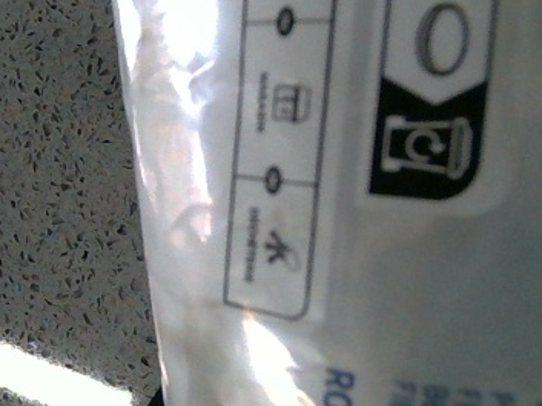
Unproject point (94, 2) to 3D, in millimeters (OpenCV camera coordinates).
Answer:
(-44, -49, 147)

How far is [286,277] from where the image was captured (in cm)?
6.4

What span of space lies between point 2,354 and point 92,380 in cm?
2.8

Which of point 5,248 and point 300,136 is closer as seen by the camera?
point 300,136

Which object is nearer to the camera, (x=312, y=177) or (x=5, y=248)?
(x=312, y=177)

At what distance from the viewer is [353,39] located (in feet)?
0.197

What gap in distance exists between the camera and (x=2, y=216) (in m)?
0.158

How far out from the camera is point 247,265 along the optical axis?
0.065 m

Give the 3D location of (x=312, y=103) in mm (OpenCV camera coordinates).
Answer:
(4, -10, 62)

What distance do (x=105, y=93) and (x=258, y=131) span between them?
9.5 centimetres

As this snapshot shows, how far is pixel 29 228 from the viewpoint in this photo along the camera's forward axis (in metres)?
0.156

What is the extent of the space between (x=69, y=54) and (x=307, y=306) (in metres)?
0.113

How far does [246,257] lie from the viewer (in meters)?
0.065

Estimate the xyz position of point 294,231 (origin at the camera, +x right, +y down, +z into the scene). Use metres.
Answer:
(0.002, 0.003, 0.063)

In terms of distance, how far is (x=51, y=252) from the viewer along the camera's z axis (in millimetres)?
154

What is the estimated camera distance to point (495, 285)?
0.197 ft

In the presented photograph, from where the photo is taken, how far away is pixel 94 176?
0.491ft

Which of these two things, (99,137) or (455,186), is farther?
(99,137)

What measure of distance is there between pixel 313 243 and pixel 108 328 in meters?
0.103

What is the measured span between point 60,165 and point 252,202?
0.335ft
